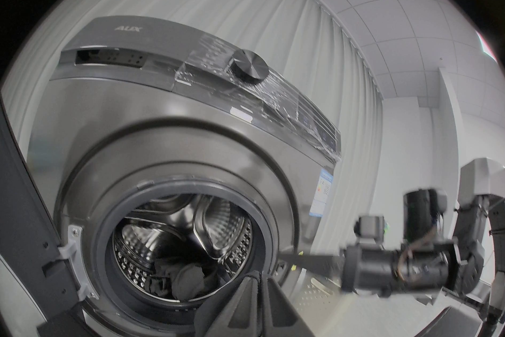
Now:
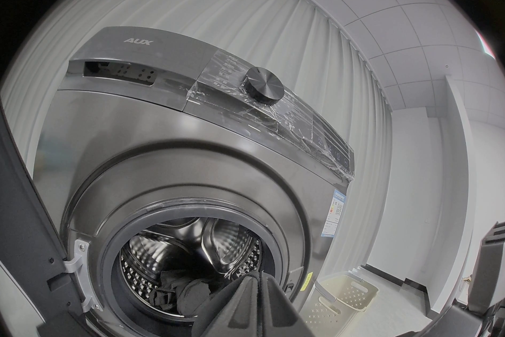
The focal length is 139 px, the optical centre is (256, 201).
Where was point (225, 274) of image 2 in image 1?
[218, 260]
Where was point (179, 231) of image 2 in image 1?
[170, 217]
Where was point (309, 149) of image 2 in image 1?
[294, 128]
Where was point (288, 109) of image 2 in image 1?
[273, 89]
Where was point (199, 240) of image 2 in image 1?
[190, 226]
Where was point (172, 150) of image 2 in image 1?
[162, 129]
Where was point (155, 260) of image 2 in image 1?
[149, 249]
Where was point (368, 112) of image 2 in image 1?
[358, 99]
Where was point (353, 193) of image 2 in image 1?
[344, 177]
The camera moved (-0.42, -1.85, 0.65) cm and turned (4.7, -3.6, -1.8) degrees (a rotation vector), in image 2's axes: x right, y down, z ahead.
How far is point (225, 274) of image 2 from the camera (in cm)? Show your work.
In image 1: (218, 260)
Lens distortion: too large to triangulate
Estimated depth ≈ 52.5 cm
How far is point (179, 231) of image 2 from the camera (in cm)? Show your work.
In image 1: (170, 217)
Lens distortion: too large to triangulate
Estimated depth ≈ 41.1 cm
